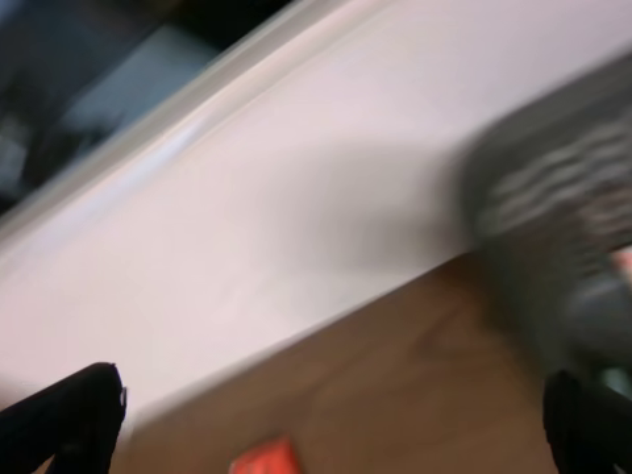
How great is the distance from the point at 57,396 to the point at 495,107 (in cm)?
41.8

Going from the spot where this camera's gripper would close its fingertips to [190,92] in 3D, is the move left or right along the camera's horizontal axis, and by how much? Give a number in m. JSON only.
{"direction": "left", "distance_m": 0.113}

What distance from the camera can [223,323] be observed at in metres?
0.587

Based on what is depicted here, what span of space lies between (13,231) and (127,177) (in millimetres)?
144

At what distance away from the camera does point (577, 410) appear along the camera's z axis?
0.260 feet

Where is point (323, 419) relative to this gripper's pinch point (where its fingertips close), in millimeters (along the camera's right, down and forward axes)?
(7, 208, 470)

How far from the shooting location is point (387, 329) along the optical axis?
0.582 meters

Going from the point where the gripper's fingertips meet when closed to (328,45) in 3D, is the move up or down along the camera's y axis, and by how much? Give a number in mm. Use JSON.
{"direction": "up", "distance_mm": 187}

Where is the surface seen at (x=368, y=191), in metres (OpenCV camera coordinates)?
(0.056, -0.049, 0.456)

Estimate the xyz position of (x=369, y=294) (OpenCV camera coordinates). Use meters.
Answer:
(0.076, 0.081, 0.602)

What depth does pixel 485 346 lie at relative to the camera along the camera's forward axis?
501mm

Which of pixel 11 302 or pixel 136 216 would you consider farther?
pixel 11 302

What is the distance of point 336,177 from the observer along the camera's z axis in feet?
1.427

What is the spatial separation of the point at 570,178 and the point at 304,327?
0.406 m

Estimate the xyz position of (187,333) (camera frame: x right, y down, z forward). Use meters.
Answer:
(-0.174, 0.132, 0.591)

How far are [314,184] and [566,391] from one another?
0.368m

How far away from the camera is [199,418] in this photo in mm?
678

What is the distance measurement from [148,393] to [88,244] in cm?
33.7

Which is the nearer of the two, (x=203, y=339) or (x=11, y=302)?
(x=11, y=302)

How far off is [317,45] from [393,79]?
0.072 metres

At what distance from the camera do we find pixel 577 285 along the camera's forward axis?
1.339ft

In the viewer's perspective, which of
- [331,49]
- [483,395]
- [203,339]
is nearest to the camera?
[331,49]

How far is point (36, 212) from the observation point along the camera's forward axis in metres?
0.434

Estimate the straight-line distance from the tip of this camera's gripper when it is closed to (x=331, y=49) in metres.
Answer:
0.310

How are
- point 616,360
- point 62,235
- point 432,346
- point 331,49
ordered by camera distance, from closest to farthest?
point 331,49
point 616,360
point 62,235
point 432,346

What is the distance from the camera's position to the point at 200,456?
63.9cm

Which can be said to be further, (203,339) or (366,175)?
(203,339)
